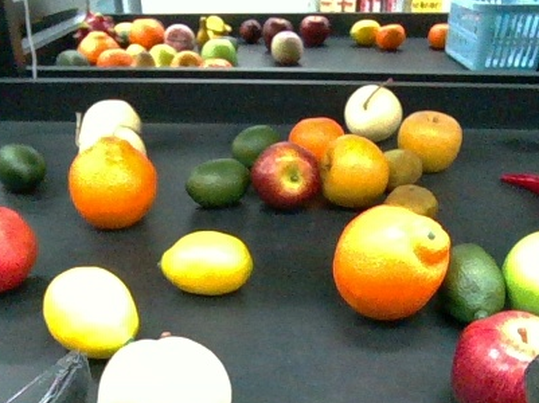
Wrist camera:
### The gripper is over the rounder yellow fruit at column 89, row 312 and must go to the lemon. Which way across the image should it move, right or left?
right

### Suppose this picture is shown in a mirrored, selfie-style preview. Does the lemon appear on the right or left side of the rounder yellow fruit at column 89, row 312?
left

